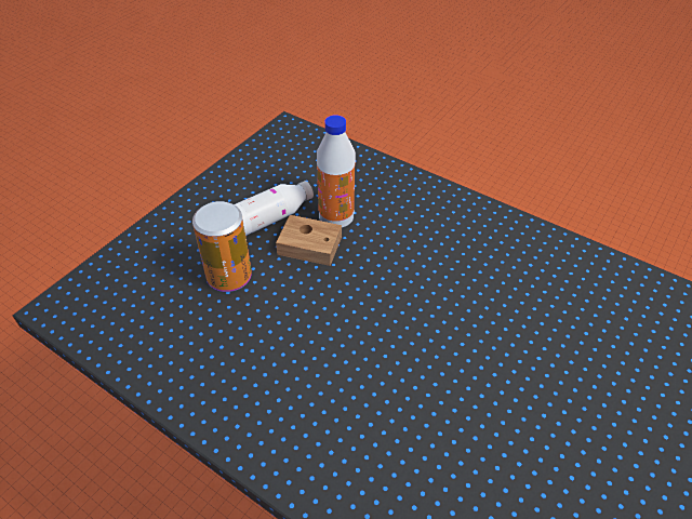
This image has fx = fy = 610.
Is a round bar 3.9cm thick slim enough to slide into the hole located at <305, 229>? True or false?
false
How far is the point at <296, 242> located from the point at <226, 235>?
14.2cm
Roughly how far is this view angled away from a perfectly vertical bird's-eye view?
43 deg
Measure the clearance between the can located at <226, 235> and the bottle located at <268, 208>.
3.7cm
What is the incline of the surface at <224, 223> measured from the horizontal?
1 deg
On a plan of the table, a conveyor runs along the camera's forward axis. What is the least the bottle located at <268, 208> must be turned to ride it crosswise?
35 deg
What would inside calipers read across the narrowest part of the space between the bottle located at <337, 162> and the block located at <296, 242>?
1.6cm
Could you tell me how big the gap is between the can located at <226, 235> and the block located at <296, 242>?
4.8cm
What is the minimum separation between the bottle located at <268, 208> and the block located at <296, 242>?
0.9cm
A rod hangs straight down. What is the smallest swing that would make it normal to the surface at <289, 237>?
0 deg
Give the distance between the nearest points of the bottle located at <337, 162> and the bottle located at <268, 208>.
1.5cm
